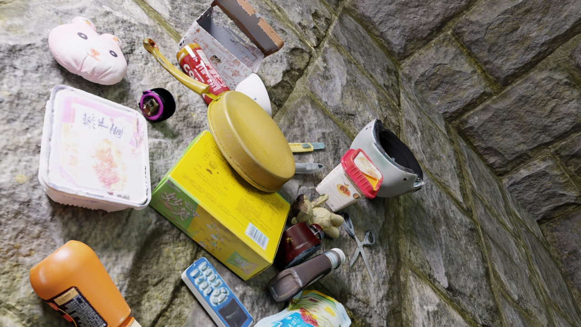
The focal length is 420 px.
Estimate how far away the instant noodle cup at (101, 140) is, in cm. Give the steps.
Edge pixels: (91, 93), (91, 209)
Actual span ≈ 15.7 cm
Apparent span = 209 - 93 = 116 px
Distance = focal length × actual span / apparent span = 420 × 15.7 / 116 = 56.8 cm
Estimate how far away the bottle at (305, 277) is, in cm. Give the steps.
Edge pixels: (271, 296), (341, 249)
Actual span ≈ 14.9 cm
Apparent span = √((341 - 271)² + (296 - 249)²) = 84 px
Distance = focal length × actual span / apparent span = 420 × 14.9 / 84 = 74.5 cm
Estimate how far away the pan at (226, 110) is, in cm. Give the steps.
Edge pixels: (151, 39), (265, 192)
Actual span ≈ 34.1 cm
Apparent span = √((265 - 151)² + (192 - 39)²) = 191 px
Distance = focal length × actual span / apparent span = 420 × 34.1 / 191 = 75.0 cm
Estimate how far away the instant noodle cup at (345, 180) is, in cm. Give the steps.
Edge pixels: (327, 205), (374, 165)
Actual span ≈ 14.8 cm
Apparent span = √((374 - 327)² + (205 - 165)²) = 62 px
Distance = focal length × actual span / apparent span = 420 × 14.8 / 62 = 100.3 cm
